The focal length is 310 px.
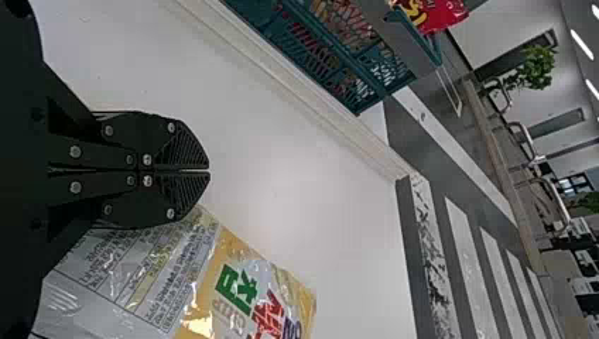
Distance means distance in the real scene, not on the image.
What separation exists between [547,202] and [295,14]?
10647mm

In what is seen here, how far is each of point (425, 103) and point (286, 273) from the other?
4.23 m

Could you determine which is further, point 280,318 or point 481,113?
point 481,113

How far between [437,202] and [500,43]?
774.5 cm

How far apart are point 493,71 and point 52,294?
10.45 meters

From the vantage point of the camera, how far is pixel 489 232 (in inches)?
152.84

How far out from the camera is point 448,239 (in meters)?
2.76

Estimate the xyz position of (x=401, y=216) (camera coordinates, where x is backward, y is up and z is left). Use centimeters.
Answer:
(-225.0, -35.8, -71.6)

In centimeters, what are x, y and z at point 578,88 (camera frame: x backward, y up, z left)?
(-856.4, 225.1, -771.3)

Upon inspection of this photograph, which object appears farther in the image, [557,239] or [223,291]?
[557,239]

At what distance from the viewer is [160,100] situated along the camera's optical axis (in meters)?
0.27

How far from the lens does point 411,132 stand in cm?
318.0

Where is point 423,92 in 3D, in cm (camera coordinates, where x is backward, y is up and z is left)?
(-421.9, 104.5, -163.8)

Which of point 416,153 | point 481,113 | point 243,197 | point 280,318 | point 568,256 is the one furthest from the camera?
point 481,113

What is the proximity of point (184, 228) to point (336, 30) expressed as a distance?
0.31 metres

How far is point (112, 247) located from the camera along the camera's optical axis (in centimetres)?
19.1

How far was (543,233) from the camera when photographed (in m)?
5.89

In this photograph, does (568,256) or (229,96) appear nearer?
(229,96)

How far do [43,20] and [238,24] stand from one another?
0.17m

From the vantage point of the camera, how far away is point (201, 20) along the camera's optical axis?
0.33 m

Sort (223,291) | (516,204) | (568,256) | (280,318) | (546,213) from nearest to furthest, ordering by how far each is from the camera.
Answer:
(223,291) < (280,318) < (568,256) < (516,204) < (546,213)

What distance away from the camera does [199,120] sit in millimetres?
288

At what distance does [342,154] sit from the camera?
1.492 feet
